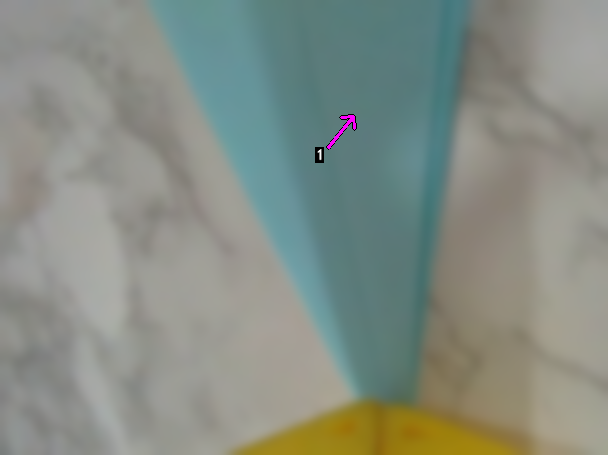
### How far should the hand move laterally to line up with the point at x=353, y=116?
left 0.2 in

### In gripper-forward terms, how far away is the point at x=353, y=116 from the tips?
approximately 0.9 in

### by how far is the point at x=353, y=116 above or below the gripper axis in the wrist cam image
up 2.1 in

